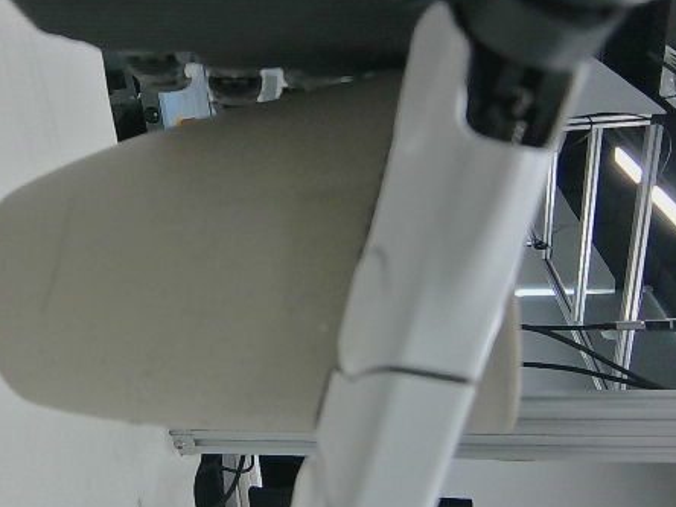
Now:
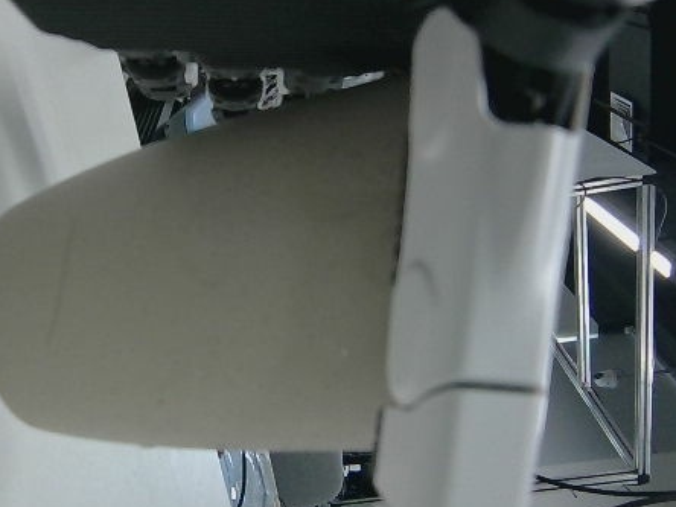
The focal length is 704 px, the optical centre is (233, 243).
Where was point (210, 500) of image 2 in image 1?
hidden
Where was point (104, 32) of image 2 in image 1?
on the gripper
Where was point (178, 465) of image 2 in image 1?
hidden
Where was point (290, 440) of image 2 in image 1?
on the gripper
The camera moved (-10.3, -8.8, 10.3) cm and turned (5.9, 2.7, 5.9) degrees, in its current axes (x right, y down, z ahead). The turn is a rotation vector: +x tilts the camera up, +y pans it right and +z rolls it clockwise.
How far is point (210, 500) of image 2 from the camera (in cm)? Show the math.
Same point in image 1: hidden, so can't triangulate
Depth: about 49.8 cm
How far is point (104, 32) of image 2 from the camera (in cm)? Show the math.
Same point in image 1: it moves with the camera, so can't triangulate
Depth: about 9.0 cm
